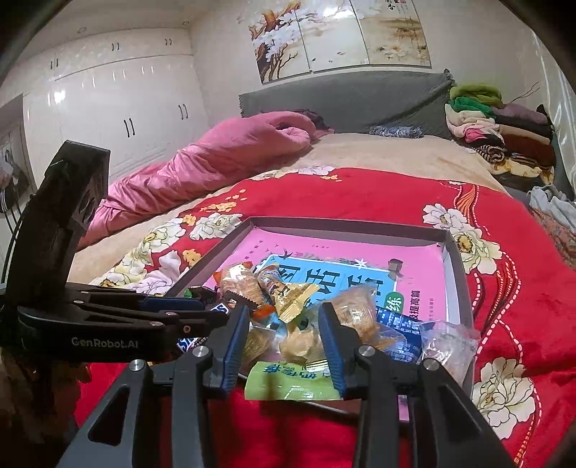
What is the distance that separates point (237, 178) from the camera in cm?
78.3

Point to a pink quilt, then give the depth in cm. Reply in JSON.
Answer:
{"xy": [215, 162], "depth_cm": 71.1}

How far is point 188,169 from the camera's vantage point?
0.683m

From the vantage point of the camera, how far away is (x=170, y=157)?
7.093 feet

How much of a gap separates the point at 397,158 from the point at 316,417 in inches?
33.19

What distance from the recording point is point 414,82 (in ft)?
3.917

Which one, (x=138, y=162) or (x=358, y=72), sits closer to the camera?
(x=358, y=72)

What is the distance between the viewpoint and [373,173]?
0.524 m

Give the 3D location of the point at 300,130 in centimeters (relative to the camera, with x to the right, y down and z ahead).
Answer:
(8.4, -67.0, 109.0)

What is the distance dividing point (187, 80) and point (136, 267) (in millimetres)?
2981

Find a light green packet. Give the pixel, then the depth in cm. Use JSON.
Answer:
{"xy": [291, 381], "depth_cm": 12.5}

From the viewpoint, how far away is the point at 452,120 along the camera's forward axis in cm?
108.7

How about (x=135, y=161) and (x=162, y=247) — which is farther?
(x=135, y=161)

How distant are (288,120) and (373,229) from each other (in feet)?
3.670

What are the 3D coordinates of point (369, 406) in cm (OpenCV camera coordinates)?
(2.4, 4.4, 4.8)

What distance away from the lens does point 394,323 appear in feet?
0.491

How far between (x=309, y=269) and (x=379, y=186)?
12.14 inches

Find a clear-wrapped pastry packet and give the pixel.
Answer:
(298, 341)

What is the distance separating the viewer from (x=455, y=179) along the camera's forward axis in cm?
46.7

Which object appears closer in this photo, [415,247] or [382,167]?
[415,247]
